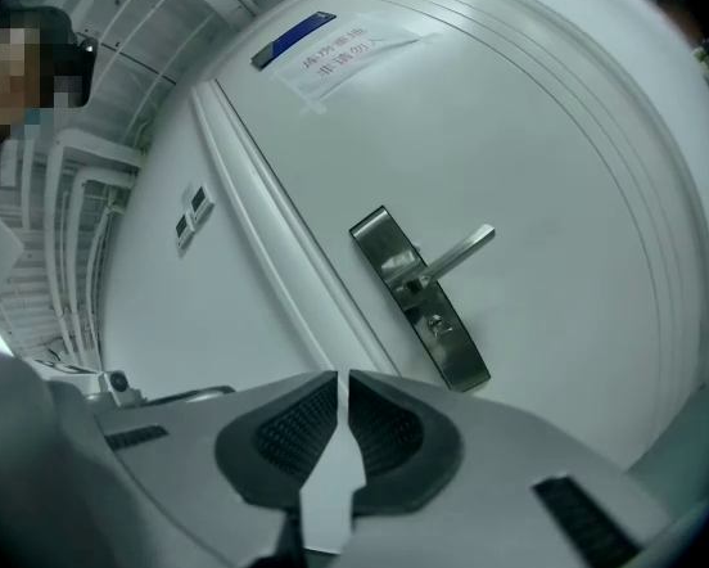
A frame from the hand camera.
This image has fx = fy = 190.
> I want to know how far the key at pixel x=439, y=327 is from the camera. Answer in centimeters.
About 27.9 centimeters.
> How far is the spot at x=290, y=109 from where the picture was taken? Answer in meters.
Around 0.322 meters.
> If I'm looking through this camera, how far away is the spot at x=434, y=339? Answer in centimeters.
Depth: 28.3 centimeters.
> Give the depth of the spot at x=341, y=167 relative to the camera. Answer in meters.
Maybe 0.307 meters.
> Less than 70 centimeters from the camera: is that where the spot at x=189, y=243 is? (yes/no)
Yes.
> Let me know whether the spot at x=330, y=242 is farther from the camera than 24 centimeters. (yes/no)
Yes.
